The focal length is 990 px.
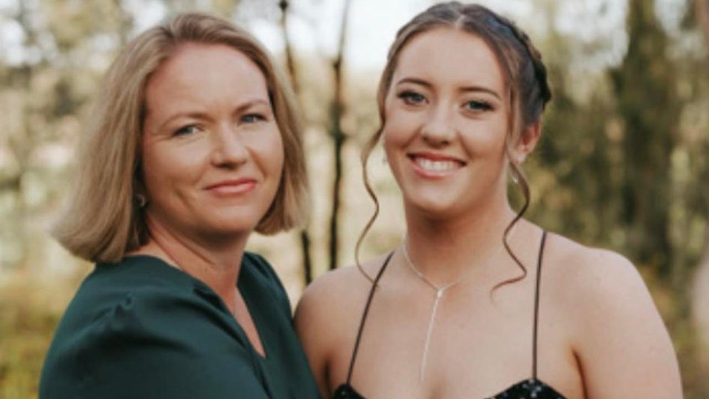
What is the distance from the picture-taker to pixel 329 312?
3277 mm

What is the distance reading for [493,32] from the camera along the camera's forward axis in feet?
9.62

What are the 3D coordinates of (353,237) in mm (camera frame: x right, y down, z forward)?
(-14, 483, 12586)

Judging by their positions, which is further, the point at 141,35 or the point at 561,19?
the point at 561,19

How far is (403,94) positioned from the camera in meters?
3.01

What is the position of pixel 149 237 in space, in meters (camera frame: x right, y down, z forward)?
(-0.58, 0.11, 2.82)

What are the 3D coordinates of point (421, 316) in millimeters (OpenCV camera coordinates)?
(212, 369, 3123)

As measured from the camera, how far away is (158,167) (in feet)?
8.86

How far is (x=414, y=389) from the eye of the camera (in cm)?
296

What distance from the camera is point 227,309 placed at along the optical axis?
8.92ft

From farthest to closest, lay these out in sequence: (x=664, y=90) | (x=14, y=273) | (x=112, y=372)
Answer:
(x=14, y=273) > (x=664, y=90) > (x=112, y=372)

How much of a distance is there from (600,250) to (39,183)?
13863mm

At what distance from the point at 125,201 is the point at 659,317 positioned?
1525 millimetres

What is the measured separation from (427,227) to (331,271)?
1.43ft

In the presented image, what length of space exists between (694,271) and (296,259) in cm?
488

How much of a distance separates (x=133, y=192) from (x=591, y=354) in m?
1.35

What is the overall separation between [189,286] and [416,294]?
0.85 meters

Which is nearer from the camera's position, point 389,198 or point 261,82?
point 261,82

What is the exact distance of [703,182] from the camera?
45.5 ft

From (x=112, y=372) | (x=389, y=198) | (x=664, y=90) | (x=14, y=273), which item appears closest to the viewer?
(x=112, y=372)

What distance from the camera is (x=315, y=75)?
9141mm

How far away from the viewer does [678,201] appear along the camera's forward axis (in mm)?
14180
